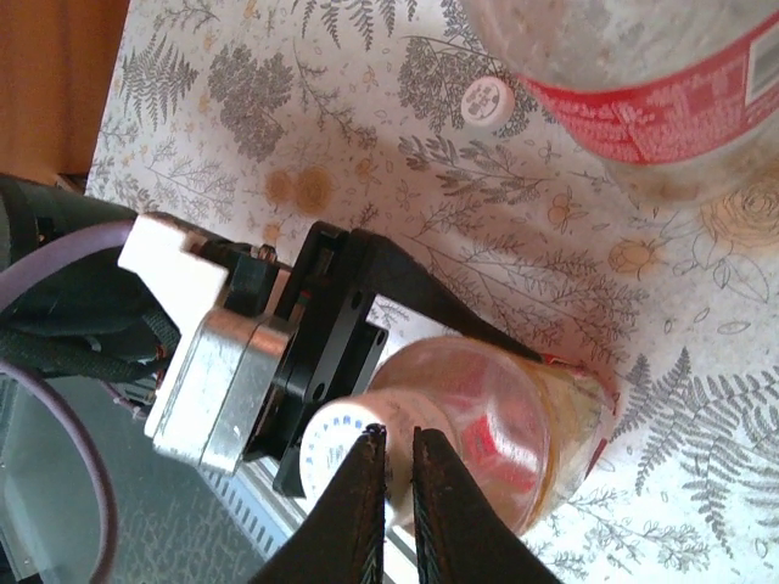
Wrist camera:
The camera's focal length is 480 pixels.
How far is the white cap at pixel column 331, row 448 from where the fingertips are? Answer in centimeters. Around 1.6 centimeters.
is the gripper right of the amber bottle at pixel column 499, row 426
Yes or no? No.
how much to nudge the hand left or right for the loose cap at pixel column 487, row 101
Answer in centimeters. Right 5.2 centimeters.
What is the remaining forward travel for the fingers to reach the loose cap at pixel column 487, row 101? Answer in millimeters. Around 222 millimeters.
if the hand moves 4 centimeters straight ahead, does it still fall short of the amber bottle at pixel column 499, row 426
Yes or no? No.
